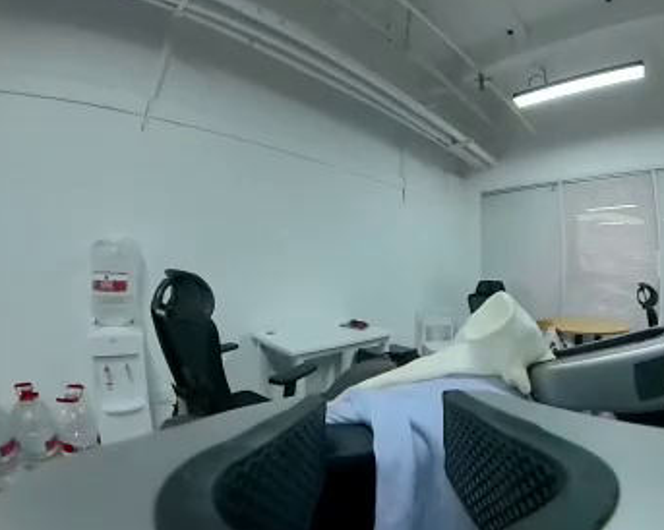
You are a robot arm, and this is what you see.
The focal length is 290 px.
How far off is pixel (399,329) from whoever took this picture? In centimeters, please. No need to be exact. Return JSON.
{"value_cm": 288}
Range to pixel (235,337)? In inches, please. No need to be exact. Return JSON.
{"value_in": 77}
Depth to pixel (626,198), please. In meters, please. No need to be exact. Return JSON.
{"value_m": 2.04}
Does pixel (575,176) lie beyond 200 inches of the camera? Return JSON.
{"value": false}
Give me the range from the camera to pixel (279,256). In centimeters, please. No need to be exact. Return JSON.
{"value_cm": 215}
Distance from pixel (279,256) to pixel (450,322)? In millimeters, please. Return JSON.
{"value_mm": 2016}
